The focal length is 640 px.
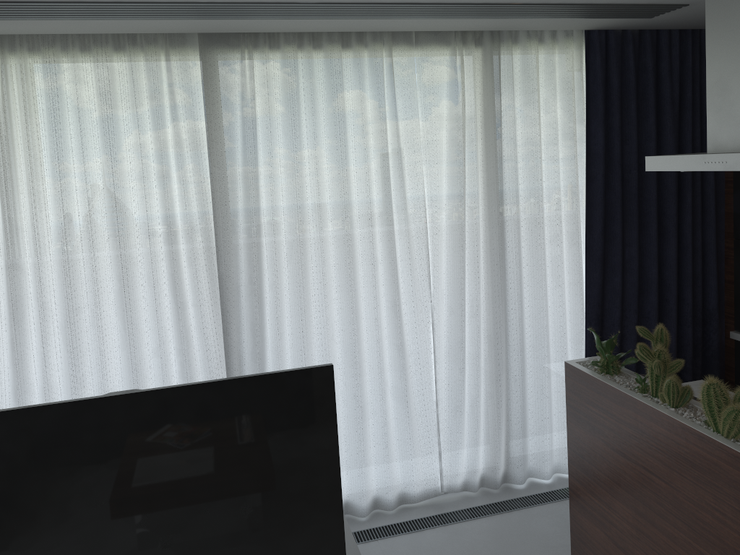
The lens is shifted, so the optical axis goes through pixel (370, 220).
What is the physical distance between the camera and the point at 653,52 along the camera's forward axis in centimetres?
361

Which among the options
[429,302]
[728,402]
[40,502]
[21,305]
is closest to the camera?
[40,502]

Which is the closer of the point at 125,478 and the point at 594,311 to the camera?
the point at 125,478

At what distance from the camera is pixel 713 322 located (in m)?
3.87

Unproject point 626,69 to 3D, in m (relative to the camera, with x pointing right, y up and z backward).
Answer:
(1.45, 0.86, -3.61)

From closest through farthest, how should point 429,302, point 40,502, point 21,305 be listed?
point 40,502 < point 21,305 < point 429,302

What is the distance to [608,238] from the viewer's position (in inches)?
145

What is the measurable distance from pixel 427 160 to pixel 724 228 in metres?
1.94

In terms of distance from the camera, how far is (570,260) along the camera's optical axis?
3.67 m

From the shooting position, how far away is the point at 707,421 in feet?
7.03

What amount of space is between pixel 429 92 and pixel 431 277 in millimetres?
988

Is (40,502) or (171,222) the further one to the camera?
(171,222)

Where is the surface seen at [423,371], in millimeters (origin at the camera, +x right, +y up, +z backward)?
(289, -820, -3479)

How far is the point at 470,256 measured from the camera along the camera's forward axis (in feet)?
11.6

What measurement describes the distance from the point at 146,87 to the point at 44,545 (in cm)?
202

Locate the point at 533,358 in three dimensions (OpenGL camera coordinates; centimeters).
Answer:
(94, -79, -367)

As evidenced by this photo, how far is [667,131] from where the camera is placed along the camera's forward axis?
3.68 metres

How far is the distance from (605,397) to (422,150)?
4.97 ft

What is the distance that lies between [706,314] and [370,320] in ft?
6.94

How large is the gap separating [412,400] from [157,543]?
1.83 meters

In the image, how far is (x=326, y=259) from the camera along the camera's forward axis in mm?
3295

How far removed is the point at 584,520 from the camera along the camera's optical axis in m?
2.81

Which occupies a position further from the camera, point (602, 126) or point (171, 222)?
point (602, 126)
